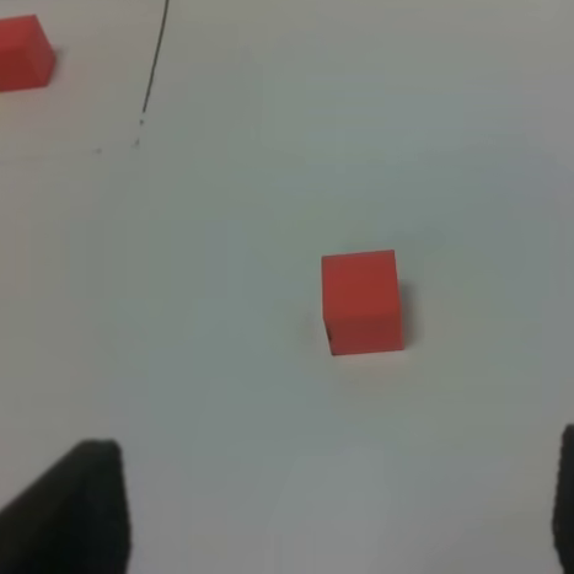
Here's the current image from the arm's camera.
The red cube located at <361, 306>, left of the hand or right of it?
=> right
What's the depth of the red cube located at <361, 306> in this frame? Round it.
=> 37 centimeters
